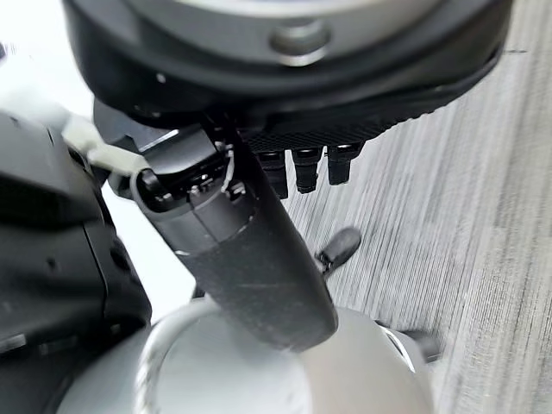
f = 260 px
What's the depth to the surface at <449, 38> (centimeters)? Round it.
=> approximately 5 centimeters
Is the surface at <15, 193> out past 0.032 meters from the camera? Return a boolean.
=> true
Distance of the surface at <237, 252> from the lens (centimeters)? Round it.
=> approximately 7 centimeters
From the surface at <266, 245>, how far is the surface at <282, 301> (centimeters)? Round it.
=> approximately 2 centimeters
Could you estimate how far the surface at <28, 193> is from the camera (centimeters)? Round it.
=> approximately 8 centimeters
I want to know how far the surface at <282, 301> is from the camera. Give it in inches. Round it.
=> approximately 3 inches
